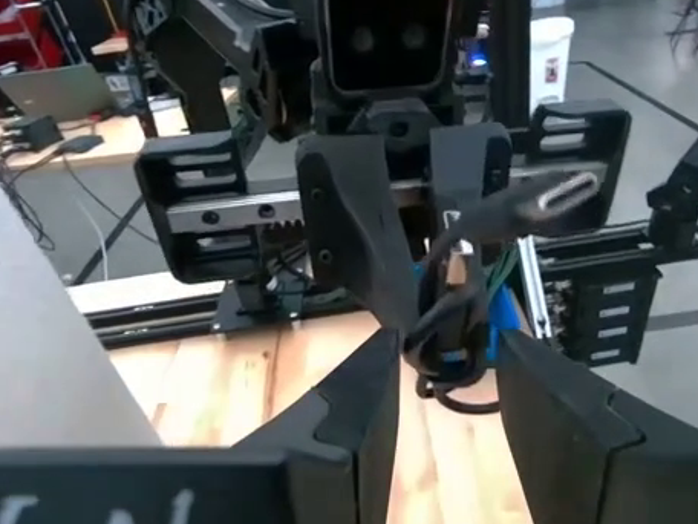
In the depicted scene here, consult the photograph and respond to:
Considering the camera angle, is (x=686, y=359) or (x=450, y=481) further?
(x=686, y=359)

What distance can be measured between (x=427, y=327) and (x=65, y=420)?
0.125m

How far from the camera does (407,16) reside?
17.7 centimetres

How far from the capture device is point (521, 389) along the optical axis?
0.279 feet

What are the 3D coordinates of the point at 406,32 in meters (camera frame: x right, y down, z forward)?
(0.021, -0.084, 0.180)

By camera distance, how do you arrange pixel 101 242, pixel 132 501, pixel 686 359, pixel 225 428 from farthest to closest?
pixel 101 242
pixel 686 359
pixel 225 428
pixel 132 501

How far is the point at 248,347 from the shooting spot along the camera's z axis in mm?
713

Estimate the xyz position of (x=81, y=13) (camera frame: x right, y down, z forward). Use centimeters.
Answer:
(-237.2, -222.8, 472.4)

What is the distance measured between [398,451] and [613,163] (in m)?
0.418

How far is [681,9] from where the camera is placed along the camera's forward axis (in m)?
4.683

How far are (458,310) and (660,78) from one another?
191.49 inches

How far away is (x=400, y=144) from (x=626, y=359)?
757mm

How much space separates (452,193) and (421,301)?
0.148ft

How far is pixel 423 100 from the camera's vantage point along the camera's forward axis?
0.194 m

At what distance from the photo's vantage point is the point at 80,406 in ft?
0.594

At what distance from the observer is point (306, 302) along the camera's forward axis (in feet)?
2.443

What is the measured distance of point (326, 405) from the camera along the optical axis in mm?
71

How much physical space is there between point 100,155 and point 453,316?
6.481ft

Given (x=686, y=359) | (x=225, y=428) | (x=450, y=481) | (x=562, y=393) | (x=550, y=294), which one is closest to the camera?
(x=562, y=393)

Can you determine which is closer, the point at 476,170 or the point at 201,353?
the point at 476,170

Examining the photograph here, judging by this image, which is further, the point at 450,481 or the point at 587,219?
the point at 450,481

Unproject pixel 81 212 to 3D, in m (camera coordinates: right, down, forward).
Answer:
(-1.483, -0.278, 2.951)

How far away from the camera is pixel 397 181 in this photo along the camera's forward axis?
0.658 ft
